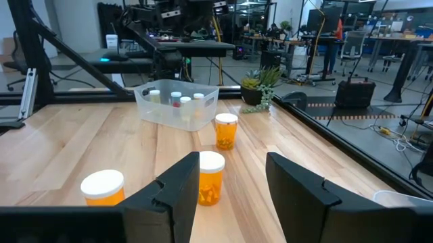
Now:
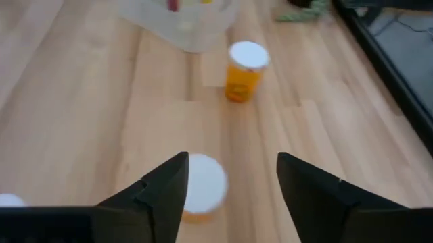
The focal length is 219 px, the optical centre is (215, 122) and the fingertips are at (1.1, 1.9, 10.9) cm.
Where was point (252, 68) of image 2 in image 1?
[229, 122]
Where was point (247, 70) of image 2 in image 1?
[227, 124]
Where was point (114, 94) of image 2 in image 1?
[145, 154]
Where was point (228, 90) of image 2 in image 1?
[218, 144]
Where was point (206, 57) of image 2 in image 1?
[201, 133]
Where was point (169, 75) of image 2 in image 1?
[179, 142]
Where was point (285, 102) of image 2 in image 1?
[256, 147]
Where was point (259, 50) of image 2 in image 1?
[232, 115]
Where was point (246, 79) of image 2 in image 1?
[228, 132]
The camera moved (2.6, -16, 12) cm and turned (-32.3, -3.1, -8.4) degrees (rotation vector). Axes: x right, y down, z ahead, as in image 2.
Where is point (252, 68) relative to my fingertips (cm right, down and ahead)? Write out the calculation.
In image 1: (229, 122)
Lens distortion: small
Corrected for the turn = (229, 122) rotated by (32.3, 3.1, 8.4) degrees = (255, -13)
Parallax in y = -13 - 68 = -81 px
Pixels from centre = -13 - 122 = -135 px
Depth = (focal length · move down - pixels from centre · move ahead) / parallax = (219 · (-16) - (-135) · 12) / (-81) = (-3504 - (-1620)) / (-81) = -1884 / (-81) = 23.3 cm
Right of the camera = (x - centre x) · depth / focal length = (252 - 215) · 23.3 / 219 = 3.9 cm
Down from the camera = (y - centre y) · depth / focal length = (68 - 122) · 23.3 / 219 = -5.7 cm
Offset = (right, down, depth) - fingertips = (3.9, -5.7, 23.3) - (1.1, 1.9, 10.9) = (2.8, -7.6, 12.4) cm
Between the fingers? no
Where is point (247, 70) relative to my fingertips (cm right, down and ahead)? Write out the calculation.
In image 1: (227, 124)
Lens distortion: small
Corrected for the turn = (227, 124) rotated by (32.3, 3.1, 8.4) degrees = (252, -10)
Parallax in y = -10 - 70 = -80 px
Pixels from centre = -10 - 122 = -132 px
Depth = (focal length · move down - pixels from centre · move ahead) / parallax = (219 · (-16) - (-132) · 12) / (-80) = (-3504 - (-1584)) / (-80) = -1920 / (-80) = 24.0 cm
Right of the camera = (x - centre x) · depth / focal length = (247 - 215) · 24.0 / 219 = 3.5 cm
Down from the camera = (y - centre y) · depth / focal length = (70 - 122) · 24.0 / 219 = -5.7 cm
Offset = (right, down, depth) - fingertips = (3.5, -5.7, 24.0) - (1.1, 1.9, 10.9) = (2.4, -7.6, 13.1) cm
Between the fingers? no
